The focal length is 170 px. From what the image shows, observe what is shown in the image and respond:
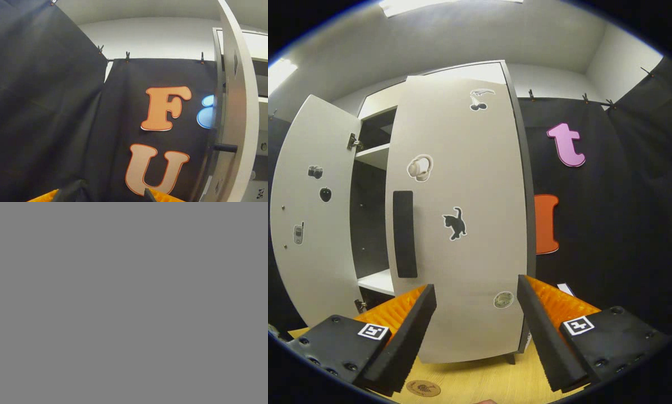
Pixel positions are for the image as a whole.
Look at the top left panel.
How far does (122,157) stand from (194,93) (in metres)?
0.588

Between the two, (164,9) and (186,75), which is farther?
(164,9)

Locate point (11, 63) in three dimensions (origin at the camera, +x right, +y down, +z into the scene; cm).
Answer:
(-44.6, -17.2, 46.9)

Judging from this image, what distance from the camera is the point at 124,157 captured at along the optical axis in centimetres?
87.4

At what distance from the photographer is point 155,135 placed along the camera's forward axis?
0.878 metres

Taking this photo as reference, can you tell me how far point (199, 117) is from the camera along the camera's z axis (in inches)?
32.94

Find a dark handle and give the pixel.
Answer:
(225,148)

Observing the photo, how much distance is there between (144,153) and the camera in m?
0.847

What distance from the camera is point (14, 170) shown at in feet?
1.489

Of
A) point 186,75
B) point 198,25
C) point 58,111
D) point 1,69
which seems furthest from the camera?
point 198,25

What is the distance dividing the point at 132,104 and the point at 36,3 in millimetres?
839

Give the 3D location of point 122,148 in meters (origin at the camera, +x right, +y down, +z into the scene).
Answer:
(-0.062, 0.306, 0.906)

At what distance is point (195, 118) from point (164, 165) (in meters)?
0.329

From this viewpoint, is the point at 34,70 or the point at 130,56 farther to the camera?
the point at 130,56

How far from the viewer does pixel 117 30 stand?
6.019ft

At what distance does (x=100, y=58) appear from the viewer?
3.699 ft

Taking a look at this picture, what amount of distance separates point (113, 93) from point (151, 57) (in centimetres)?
43.1

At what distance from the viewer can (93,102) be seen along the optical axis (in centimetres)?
101.9
